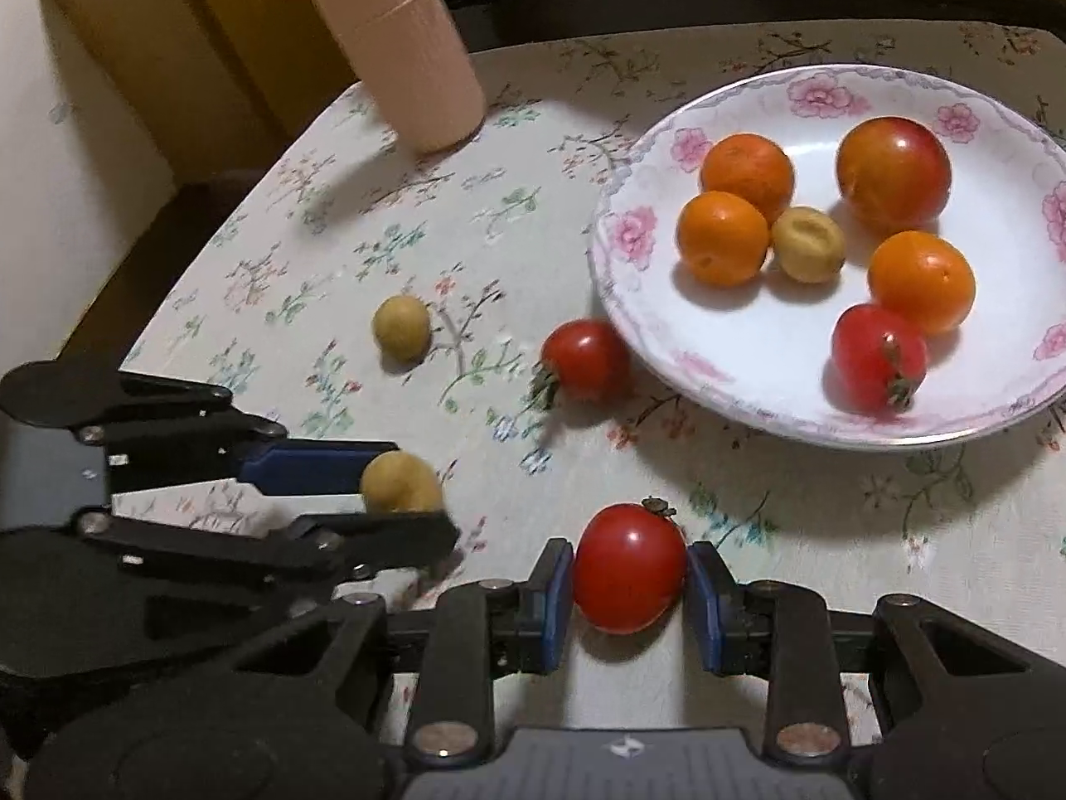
Q1. As a shutter curtain closes across the frame starting from the left, which is hidden last, the red cherry tomato located at 631,549 or the tan fruit located at 806,239?
A: the red cherry tomato
B: the tan fruit
A1. B

Q2. Should the camera pan right to bring the white flowered plate located at 746,351 to the centre of the shot?
A: yes
B: no
A2. A

Q3. Which way would a fan aimed from the red cherry tomato located at 631,549 at the tan fruit located at 806,239 push the air, left or right as seen by the camera?
A: left
B: right
A3. B

Q4. Moving the white flowered plate located at 746,351 away from the photo's centre by pushing: which side is the pusher on, left or right?
A: right
B: left
A4. B

